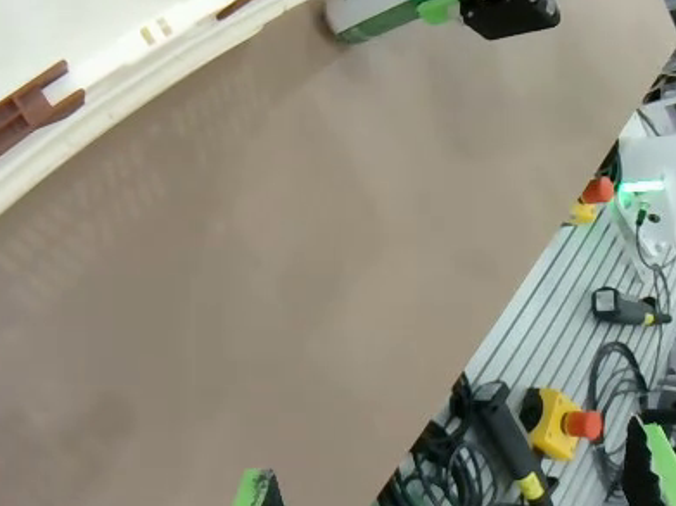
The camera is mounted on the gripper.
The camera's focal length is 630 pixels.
1. Is it more than 80 centimetres from the camera to the spot at pixel x=64, y=2?
no
2. How far is the spot at pixel x=70, y=9 from me, looking through this camera?
The depth is 36.7 centimetres.
3. Assess if the spot at pixel x=488, y=315 is at a larger distance from the camera than the spot at pixel x=628, y=244.
no
4. Who's farther from the camera here, the spot at pixel x=355, y=116 or the spot at pixel x=529, y=244?
the spot at pixel x=529, y=244
5. From the camera, how far is the spot at pixel x=128, y=392?
37.6 centimetres.
